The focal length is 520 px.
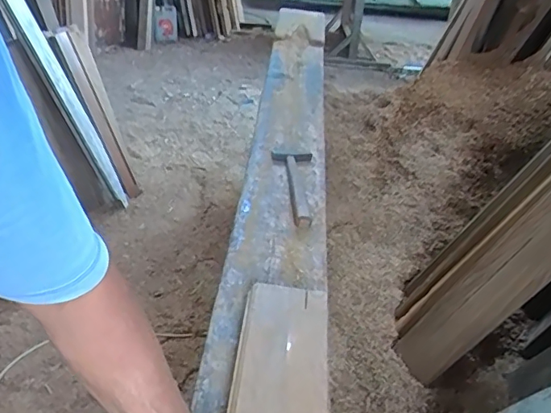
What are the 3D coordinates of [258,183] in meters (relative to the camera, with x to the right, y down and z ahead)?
(-0.034, -0.048, 1.074)

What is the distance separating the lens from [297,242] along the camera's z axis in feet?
3.027

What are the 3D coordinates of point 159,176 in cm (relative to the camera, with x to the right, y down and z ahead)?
(-49.6, -12.7, 222.2)

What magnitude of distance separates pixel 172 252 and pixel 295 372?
4.383 feet

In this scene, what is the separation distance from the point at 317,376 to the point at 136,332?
0.994 ft

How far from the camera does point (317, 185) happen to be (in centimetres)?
107.5

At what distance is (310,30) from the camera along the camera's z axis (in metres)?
1.753

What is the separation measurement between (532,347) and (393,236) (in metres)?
0.421

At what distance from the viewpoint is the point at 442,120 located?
1.510m

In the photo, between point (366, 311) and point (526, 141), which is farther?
point (526, 141)

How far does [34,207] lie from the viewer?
328 millimetres

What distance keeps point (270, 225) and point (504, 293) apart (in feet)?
1.561

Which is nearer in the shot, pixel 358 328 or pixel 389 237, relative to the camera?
pixel 358 328

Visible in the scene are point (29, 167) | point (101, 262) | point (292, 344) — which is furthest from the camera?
point (292, 344)

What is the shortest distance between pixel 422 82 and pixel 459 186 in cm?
40.7

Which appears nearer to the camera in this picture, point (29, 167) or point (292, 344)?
point (29, 167)

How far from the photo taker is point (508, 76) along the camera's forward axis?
61.45 inches

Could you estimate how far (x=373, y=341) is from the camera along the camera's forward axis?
1190 millimetres

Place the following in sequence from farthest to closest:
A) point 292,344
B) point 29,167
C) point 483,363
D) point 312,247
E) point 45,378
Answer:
point 45,378 → point 483,363 → point 312,247 → point 292,344 → point 29,167

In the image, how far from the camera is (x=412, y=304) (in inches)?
48.54

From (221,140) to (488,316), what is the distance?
5.872 feet

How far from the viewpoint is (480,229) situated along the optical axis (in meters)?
1.277

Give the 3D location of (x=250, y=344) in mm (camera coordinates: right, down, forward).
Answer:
(-33, 184, 680)
